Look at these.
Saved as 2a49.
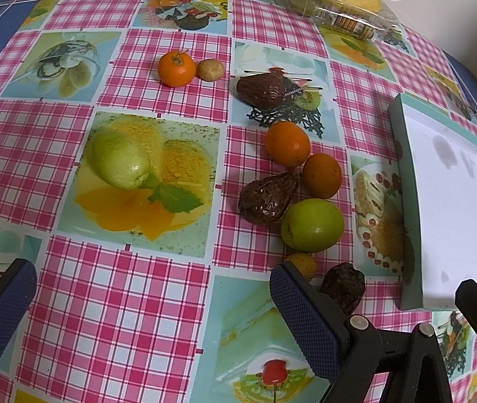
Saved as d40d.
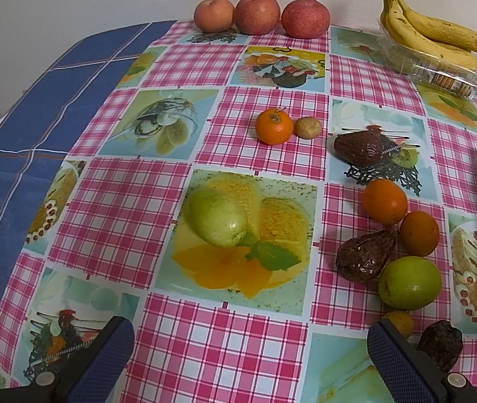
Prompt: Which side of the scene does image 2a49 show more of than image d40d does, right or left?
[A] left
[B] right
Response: [B]

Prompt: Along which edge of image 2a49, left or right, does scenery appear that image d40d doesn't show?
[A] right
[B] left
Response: [A]

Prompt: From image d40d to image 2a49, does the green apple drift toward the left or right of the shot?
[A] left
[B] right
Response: [A]

